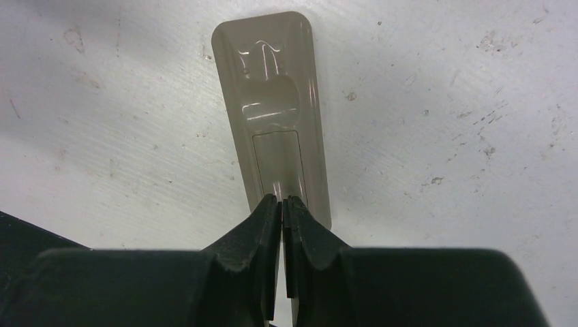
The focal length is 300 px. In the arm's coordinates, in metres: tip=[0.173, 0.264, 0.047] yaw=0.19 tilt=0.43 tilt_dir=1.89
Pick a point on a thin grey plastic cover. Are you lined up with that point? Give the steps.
Thin grey plastic cover: at (264, 43)
Going straight down, the gripper lands at: (283, 183)
Gap right in the picture ≈ -0.009 m
Gap up in the picture ≈ 0.071 m
Picture right, in the arm's axes = (cos(yaw), sin(yaw)) = (cos(0.19), sin(0.19)) = (0.982, 0.189)
Picture up, in the arm's axes = (-sin(yaw), cos(yaw)) = (-0.189, 0.982)
Move = gap right × picture right + gap up × picture up = -0.009 × (0.982, 0.189) + 0.071 × (-0.189, 0.982) = (-0.022, 0.068) m
New position = tip + move = (0.173, 0.264) + (-0.022, 0.068) = (0.151, 0.332) m
Distance to move = √((-0.022)² + 0.068²) = 0.071 m
Lined up (within 0.02 m)? 0.071 ≥ 0.02, so no
